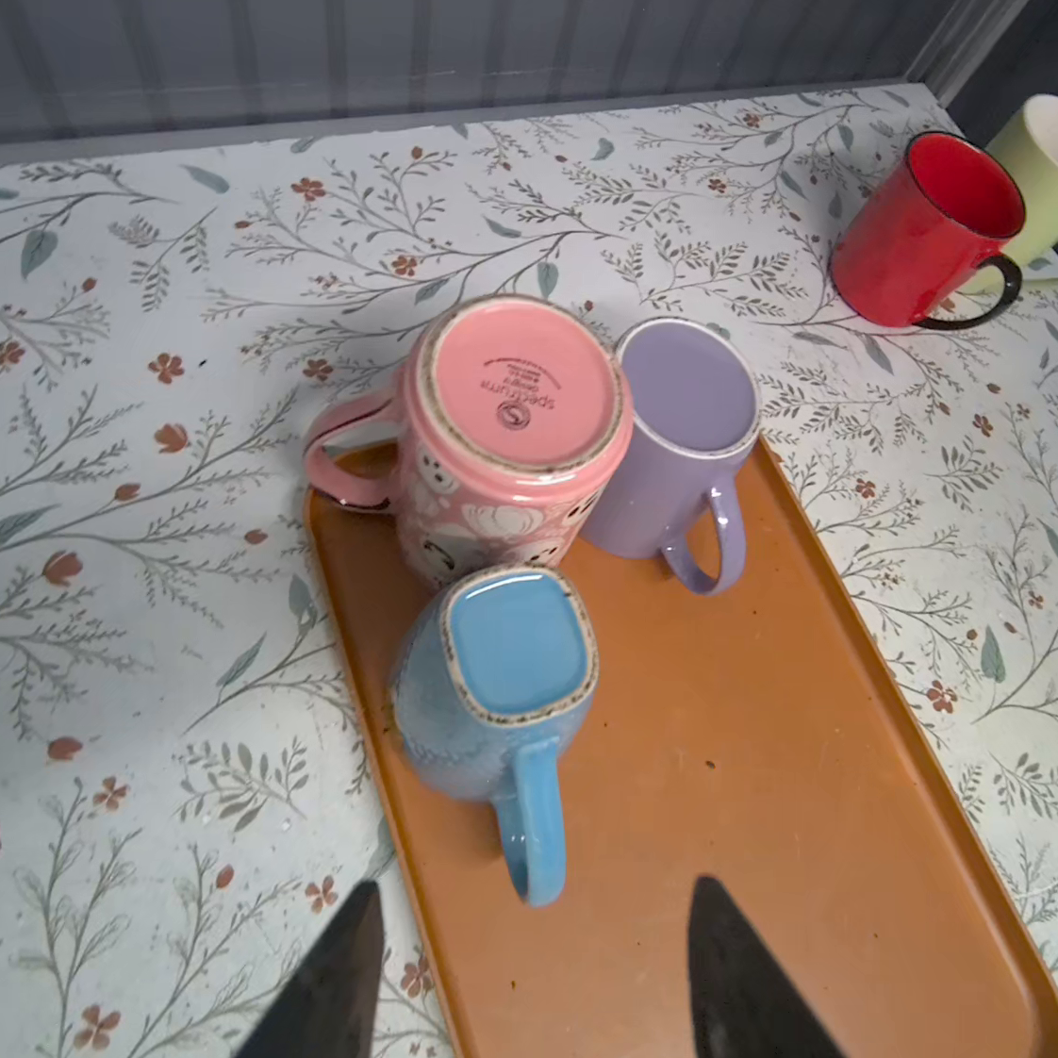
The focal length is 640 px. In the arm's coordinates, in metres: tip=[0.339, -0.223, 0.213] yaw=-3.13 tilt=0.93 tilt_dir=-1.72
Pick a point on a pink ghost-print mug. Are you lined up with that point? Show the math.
Pink ghost-print mug: pixel (504, 405)
Where the gripper would land if lowered straight down: (432, 894)
Error right in the image ≈ 0.009 m
Error up in the image ≈ 0.149 m
Image right, in the arm's axes = (cos(yaw), sin(yaw)) = (cos(-3.13), sin(-3.13)) = (-1.000, -0.012)
Image up, in the arm's axes = (-sin(yaw), cos(yaw)) = (0.012, -1.000)
Move = error right × image right + error up × image up = 0.009 × (-1.000, -0.012) + 0.149 × (0.012, -1.000) = (-0.007, -0.149) m
Target = tip + move = (0.339, -0.223) + (-0.007, -0.149) = (0.332, -0.372) m
Length of the move = √((-0.007)² + (-0.149)²) = 0.149 m
Lined up (within 0.02 m)? 0.149 ≥ 0.02, so no
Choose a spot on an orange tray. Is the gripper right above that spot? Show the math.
Orange tray: pixel (750, 767)
Where the gripper would land if lowered straight down: (432, 894)
Error right in the image ≈ 0.156 m
Error up in the image ≈ 0.051 m
Image right, in the arm's axes = (cos(yaw), sin(yaw)) = (cos(-3.13), sin(-3.13)) = (-1.000, -0.012)
Image up, in the arm's axes = (-sin(yaw), cos(yaw)) = (0.012, -1.000)
Move = error right × image right + error up × image up = 0.156 × (-1.000, -0.012) + 0.051 × (0.012, -1.000) = (-0.155, -0.053) m
Target = tip + move = (0.339, -0.223) + (-0.155, -0.053) = (0.184, -0.276) m
Length of the move = √((-0.155)² + (-0.053)²) = 0.164 m
Lined up (within 0.02 m)? 0.164 ≥ 0.02, so no
